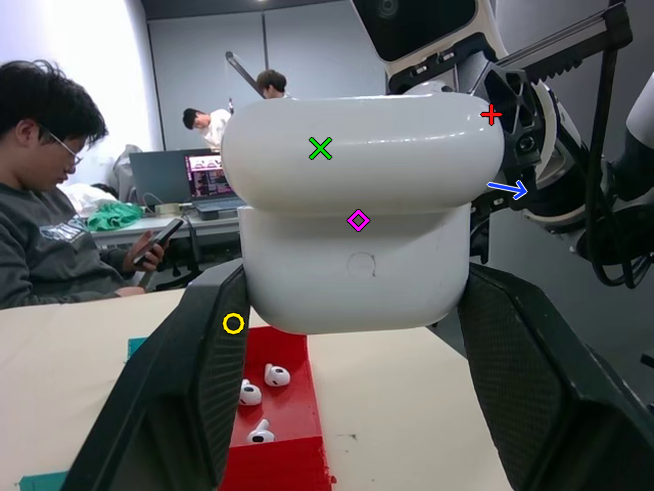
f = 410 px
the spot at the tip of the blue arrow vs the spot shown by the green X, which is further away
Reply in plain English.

The farther one is the spot at the tip of the blue arrow.

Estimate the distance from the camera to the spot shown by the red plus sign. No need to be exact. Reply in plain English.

Estimated at 7 centimetres.

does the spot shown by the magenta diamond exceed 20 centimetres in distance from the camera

No

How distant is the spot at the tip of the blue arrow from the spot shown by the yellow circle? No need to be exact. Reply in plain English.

About 11 centimetres, straight-line.

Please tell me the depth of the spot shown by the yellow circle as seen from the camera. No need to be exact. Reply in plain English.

Somewhere near 8 centimetres.

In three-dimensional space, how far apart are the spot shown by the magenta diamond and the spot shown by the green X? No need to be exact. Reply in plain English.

Looks like 2 centimetres.

